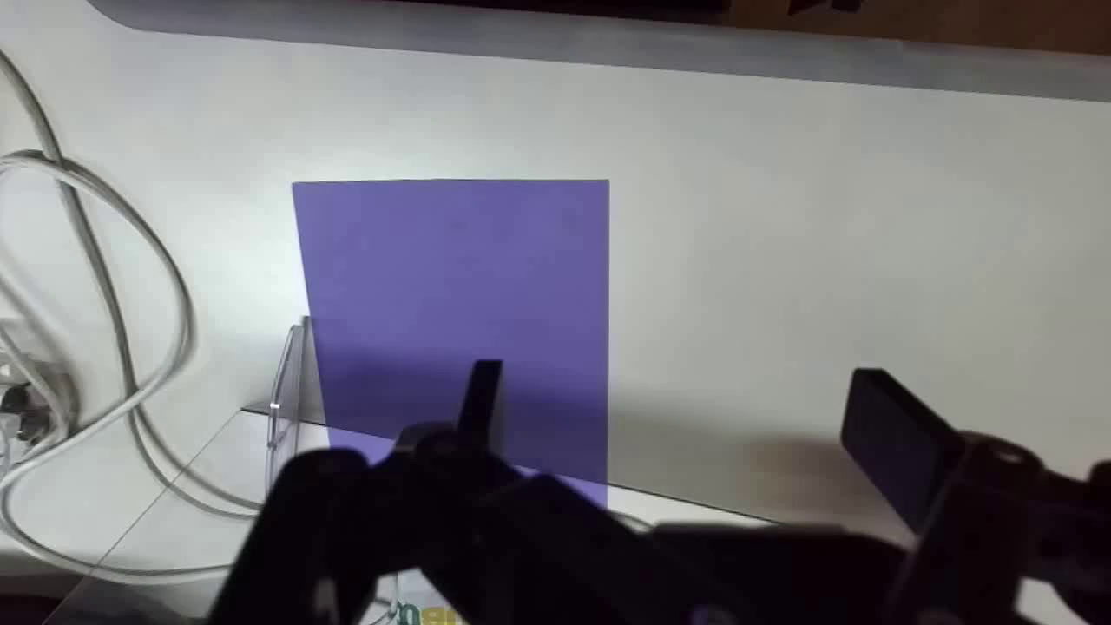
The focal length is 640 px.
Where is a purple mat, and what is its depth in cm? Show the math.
Location: (459, 260)
Opposite edges: (311, 341), (608, 341)
Apparent span = 608 − 311 = 297 px
Real span ≈ 26.1 cm
Depth = focal length × real span / apparent span = 640 × 26.1 / 297 = 56.2 cm
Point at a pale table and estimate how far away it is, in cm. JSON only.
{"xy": [869, 216], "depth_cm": 52.8}
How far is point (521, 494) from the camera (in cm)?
9.4
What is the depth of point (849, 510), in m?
0.62
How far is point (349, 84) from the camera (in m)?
0.49
